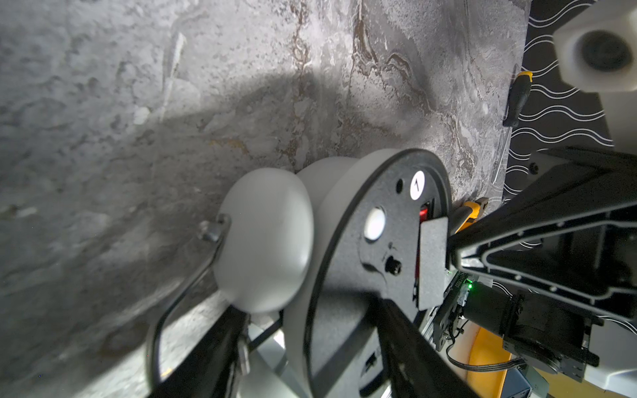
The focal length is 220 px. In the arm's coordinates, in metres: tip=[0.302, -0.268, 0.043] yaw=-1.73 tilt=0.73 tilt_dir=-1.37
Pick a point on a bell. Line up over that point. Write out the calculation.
Bell: pixel (265, 240)
Spot straight below the gripper: (314, 314)
Offset right in the picture: about -0.024 m
Offset up in the picture: about 0.042 m
Picture right, in the arm's axes = (cos(yaw), sin(yaw)) = (cos(-1.73), sin(-1.73)) = (-0.159, -0.987)
Picture up, in the arm's axes = (-sin(yaw), cos(yaw)) = (0.987, -0.159)
Move = offset right * picture right + offset up * picture up = -0.024 * (-0.159, -0.987) + 0.042 * (0.987, -0.159) = (0.045, 0.017) m
Target = tip + move = (0.302, -0.268) + (0.045, 0.017) = (0.347, -0.251) m
Distance to move = sqrt(0.045^2 + 0.017^2) = 0.048 m
Lined up already (within 0.02 m)? 0.048 >= 0.02, so no
